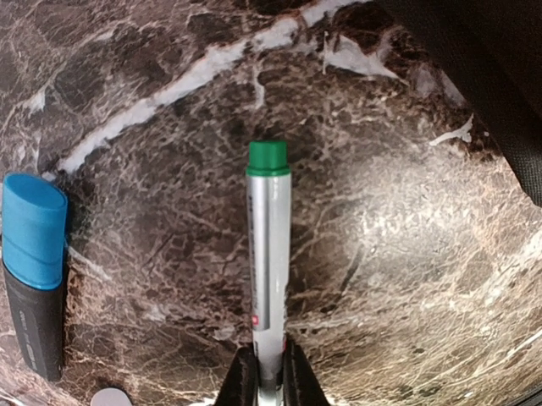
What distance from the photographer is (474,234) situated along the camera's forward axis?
0.078 metres

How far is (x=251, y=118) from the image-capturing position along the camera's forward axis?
0.233ft

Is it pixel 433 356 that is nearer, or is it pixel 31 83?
pixel 31 83

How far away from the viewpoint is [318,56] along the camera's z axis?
0.065 meters

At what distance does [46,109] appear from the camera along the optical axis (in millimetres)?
71

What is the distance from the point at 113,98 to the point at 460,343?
0.505 ft

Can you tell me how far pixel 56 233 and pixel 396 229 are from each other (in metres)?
0.101

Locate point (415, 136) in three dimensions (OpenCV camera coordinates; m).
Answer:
(0.041, -0.018, 0.070)

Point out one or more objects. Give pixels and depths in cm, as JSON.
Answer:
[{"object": "blue cap", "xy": [35, 261], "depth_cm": 7.0}, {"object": "green cap", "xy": [268, 158], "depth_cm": 6.3}]

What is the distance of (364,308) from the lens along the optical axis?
87 mm

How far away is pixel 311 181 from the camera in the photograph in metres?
0.075

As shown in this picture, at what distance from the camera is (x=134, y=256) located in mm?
85

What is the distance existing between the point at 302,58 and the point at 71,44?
6.8cm

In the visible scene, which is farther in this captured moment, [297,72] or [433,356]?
[433,356]

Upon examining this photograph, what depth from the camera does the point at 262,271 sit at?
2.79 inches

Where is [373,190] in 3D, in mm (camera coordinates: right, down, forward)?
(30, -4, 75)

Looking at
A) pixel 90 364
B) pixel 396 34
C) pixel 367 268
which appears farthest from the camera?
pixel 90 364

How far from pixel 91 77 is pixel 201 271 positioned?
67 millimetres
